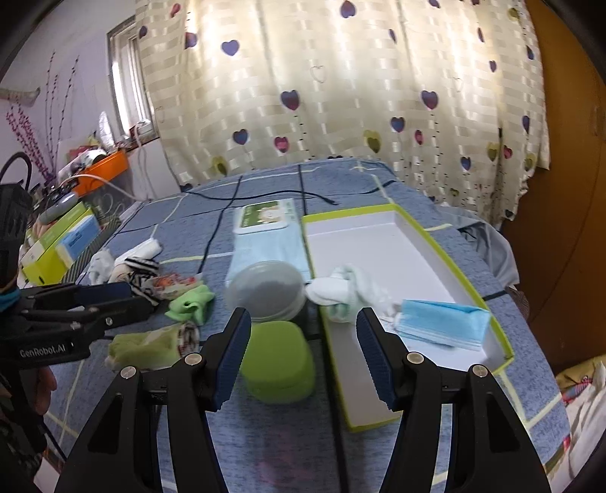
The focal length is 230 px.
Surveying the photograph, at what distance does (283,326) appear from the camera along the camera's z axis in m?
0.161

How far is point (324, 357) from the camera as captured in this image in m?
0.194

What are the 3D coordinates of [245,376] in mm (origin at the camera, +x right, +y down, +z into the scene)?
(-36, 79, 133)

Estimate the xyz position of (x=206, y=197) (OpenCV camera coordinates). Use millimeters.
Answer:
(-240, -145, 549)

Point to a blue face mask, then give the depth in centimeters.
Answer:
[443,322], 16.1 centimeters

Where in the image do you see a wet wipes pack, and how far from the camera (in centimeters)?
[265,224], 25.8 centimeters

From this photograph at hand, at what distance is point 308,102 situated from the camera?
535 millimetres

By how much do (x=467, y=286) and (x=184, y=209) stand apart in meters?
0.572

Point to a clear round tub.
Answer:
(267, 290)

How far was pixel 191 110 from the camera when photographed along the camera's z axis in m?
0.495

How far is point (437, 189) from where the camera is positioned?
71.1cm

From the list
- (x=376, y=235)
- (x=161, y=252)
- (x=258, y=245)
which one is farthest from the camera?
(x=161, y=252)

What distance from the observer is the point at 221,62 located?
43.4cm

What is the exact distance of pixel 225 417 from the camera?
155mm

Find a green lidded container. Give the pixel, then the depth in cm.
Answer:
(278,360), 13.9 cm

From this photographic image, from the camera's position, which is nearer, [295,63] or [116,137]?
[295,63]

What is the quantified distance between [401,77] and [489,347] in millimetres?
649

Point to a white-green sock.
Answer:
(345, 290)

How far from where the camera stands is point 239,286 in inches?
7.89

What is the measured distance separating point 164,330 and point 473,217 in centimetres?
81.5

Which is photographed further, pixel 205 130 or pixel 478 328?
pixel 205 130

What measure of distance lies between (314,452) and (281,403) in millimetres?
49
